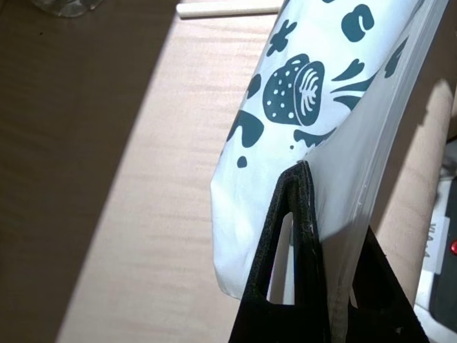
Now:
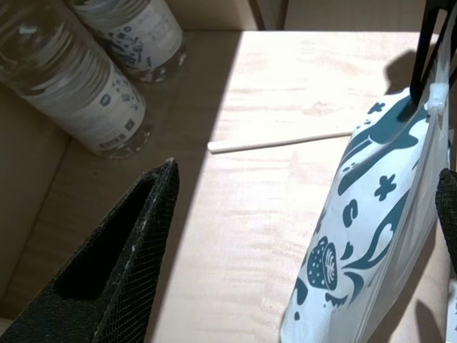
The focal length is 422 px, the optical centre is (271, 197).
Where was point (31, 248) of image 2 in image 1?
out of view
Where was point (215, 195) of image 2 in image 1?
[181, 67]
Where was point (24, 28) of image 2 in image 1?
out of view
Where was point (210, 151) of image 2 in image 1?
[179, 15]
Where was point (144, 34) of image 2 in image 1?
out of view
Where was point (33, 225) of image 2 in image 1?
out of view
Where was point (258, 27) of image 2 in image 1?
out of view
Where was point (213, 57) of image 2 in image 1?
out of view
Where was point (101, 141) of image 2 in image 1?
out of view
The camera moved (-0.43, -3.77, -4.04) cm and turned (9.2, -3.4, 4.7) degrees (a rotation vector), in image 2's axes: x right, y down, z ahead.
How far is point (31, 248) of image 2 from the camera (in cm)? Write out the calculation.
Same point in image 1: out of view, so can't triangulate
Estimated depth ≈ 37.8 cm
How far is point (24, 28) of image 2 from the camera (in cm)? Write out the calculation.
Same point in image 1: out of view, so can't triangulate
Estimated depth ≈ 27.3 cm
